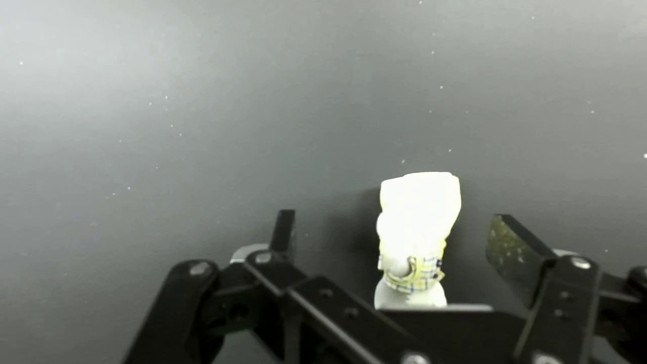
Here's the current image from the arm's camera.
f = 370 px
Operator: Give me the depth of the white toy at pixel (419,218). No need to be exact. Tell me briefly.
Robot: Estimated at 17 cm.
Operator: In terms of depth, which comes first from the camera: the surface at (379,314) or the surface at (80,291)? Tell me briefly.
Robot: The surface at (379,314), I think.
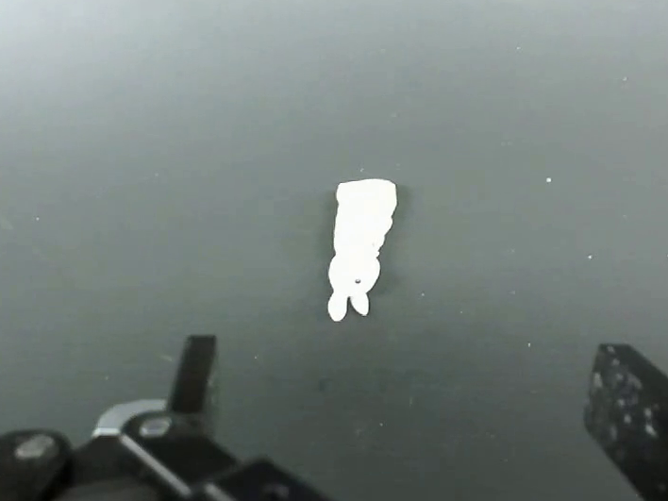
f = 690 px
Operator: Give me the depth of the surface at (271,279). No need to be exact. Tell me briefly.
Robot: Estimated at 50 cm.
